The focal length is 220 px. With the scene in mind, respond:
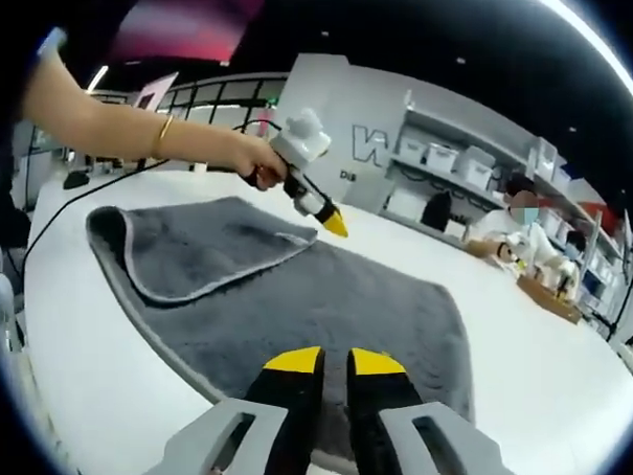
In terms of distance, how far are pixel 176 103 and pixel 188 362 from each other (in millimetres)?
6426

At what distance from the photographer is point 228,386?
101 mm

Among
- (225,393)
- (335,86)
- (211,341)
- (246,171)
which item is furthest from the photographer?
(335,86)

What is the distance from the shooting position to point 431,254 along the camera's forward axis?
627 millimetres

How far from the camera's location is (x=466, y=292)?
38.0 centimetres

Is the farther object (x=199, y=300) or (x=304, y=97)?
(x=304, y=97)

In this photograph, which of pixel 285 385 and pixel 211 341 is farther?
pixel 211 341

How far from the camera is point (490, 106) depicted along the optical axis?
1.859 m

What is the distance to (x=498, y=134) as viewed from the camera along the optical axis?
6.335 ft

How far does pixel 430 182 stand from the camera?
7.895 ft

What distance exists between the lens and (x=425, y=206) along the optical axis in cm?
221.9

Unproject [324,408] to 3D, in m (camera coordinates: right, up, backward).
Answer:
(0.004, -0.102, -0.104)

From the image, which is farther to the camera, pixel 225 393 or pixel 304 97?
pixel 304 97

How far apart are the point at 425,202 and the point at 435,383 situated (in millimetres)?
2414

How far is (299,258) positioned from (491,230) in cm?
130.0

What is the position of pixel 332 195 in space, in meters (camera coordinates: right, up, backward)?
(0.204, 0.558, -2.886)

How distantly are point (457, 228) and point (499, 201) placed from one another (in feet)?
2.011

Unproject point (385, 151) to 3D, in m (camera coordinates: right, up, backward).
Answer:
(0.851, 1.091, -2.545)

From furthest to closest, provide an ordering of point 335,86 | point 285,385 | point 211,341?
point 335,86 > point 211,341 > point 285,385

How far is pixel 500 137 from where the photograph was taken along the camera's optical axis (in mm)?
1928

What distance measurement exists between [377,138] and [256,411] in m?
2.925

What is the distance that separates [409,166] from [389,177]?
28.7 centimetres

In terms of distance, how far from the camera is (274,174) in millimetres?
314
